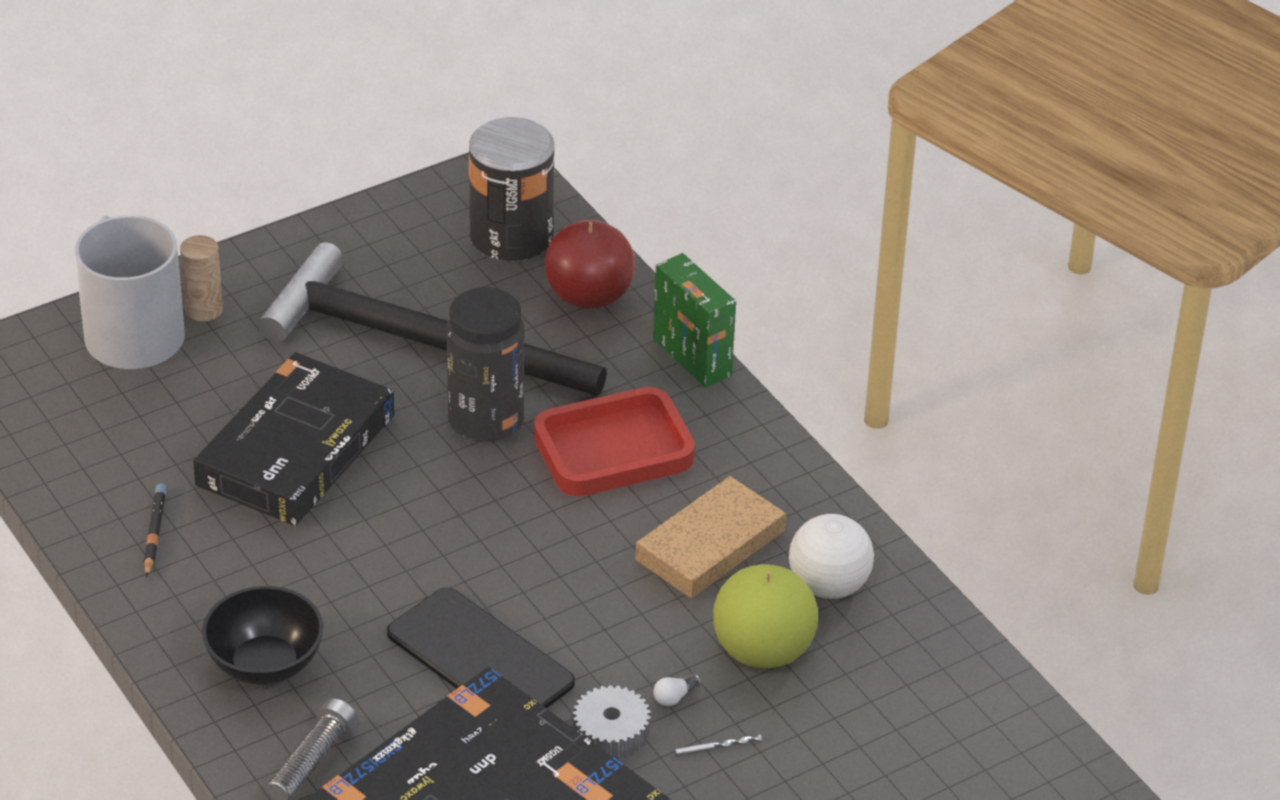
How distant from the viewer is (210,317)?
9.724ft

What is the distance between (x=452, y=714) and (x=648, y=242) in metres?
1.65

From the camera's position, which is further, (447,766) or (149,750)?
(149,750)

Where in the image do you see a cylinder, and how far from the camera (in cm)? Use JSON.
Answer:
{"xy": [201, 278], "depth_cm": 293.3}

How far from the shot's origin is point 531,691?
264.0 cm

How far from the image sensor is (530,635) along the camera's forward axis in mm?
2696

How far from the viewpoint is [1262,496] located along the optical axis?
384.1 cm

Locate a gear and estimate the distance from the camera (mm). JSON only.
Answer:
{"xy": [613, 720], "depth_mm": 2605}

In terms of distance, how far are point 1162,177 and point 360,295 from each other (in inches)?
37.97

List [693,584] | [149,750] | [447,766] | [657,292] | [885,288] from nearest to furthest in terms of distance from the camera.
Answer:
[447,766], [693,584], [657,292], [149,750], [885,288]

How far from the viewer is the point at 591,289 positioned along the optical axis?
294.6 cm

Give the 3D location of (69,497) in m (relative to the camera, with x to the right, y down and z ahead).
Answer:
(-0.463, 0.079, 2.799)

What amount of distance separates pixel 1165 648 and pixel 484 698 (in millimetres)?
1287

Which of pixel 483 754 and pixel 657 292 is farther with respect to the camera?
pixel 657 292

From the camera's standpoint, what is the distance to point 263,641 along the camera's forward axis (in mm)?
2679

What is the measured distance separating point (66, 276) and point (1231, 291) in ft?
4.53

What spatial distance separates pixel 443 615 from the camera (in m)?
2.70

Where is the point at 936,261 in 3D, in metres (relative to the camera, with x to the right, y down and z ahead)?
(0.355, -0.166, 4.132)

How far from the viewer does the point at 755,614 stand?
8.618 feet
